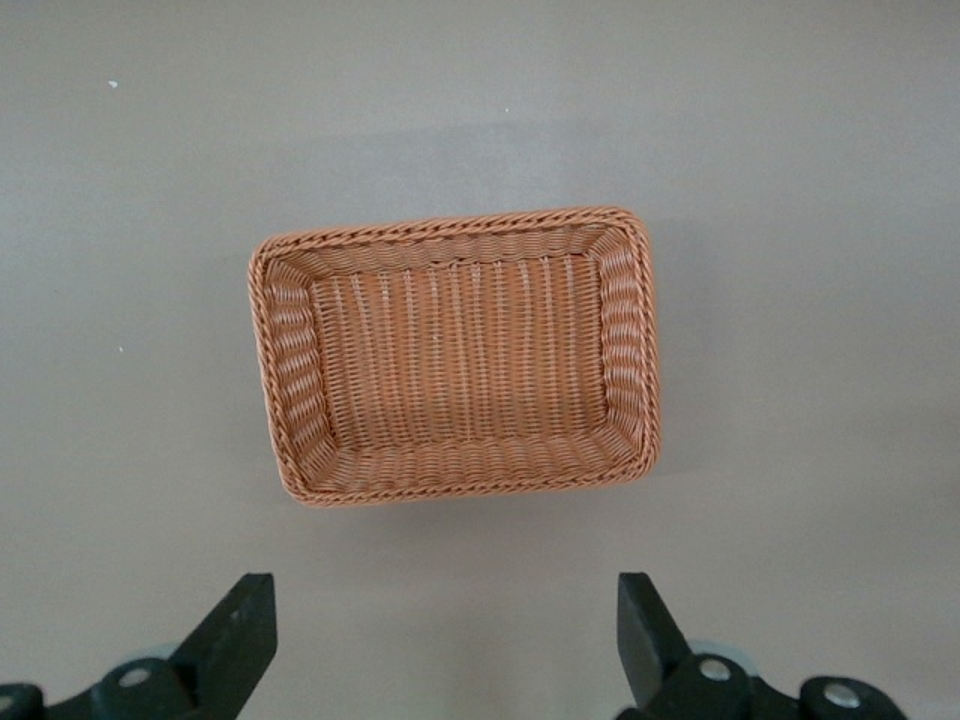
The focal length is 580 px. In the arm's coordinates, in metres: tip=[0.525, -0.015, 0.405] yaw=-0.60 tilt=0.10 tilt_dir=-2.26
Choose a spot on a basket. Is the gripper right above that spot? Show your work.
Basket: pixel (447, 356)
Where the gripper would land: (477, 354)
Error right in the image ≈ -0.028 m
Error up in the image ≈ -0.001 m
Image right, in the arm's axes = (cos(yaw), sin(yaw)) = (cos(-0.60), sin(-0.60)) = (0.825, -0.565)
Image up, in the arm's axes = (-sin(yaw), cos(yaw)) = (0.565, 0.825)
Move = error right × image right + error up × image up = -0.028 × (0.825, -0.565) + (-0.001) × (0.565, 0.825) = (-0.024, 0.015) m
Goal = tip + move = (0.525, -0.015) + (-0.024, 0.015) = (0.501, 0.000) m
Length of the move = √((-0.024)² + 0.015²) = 0.028 m
Lined up (within 0.02 m)? 0.028 ≥ 0.02, so no
